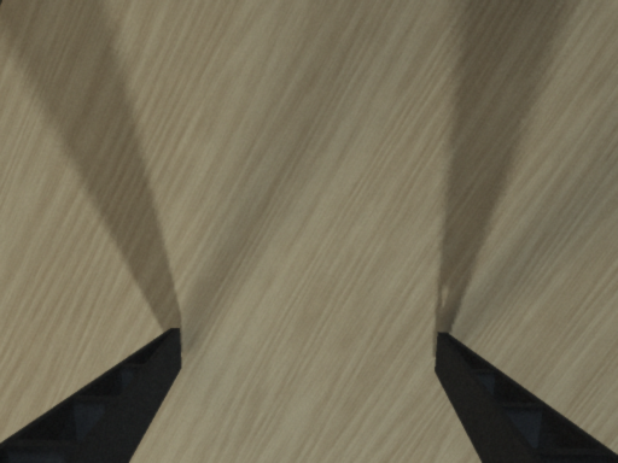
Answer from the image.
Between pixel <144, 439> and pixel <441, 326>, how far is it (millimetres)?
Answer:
Close to 120mm.
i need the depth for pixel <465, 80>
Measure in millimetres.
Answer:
Around 131mm.
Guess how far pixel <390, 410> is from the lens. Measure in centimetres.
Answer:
It's 15.5cm away.
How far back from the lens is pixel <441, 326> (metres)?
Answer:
I'd say 0.148m.
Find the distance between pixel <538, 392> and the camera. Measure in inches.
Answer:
It's about 6.0in away.
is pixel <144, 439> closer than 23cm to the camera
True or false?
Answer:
true
